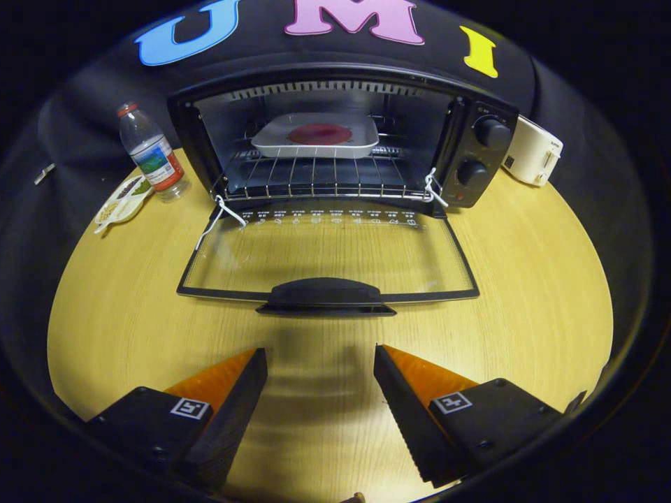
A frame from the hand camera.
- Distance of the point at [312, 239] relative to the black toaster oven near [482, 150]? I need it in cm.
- About 21.2 cm
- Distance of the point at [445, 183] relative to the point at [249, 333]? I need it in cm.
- About 26.3 cm
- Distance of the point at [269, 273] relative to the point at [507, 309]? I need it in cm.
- About 26.5 cm
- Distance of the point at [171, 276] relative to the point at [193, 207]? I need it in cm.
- About 11.9 cm
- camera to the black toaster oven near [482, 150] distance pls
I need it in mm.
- About 168 mm
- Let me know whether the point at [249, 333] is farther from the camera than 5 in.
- Yes
